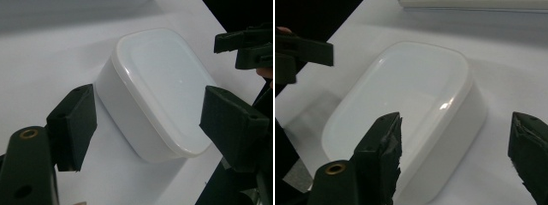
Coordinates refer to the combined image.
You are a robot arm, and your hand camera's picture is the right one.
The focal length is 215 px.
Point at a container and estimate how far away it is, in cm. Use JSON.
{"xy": [408, 108], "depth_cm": 15.7}
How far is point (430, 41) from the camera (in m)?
0.295
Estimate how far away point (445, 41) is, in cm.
28.0
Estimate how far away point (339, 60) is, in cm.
38.9
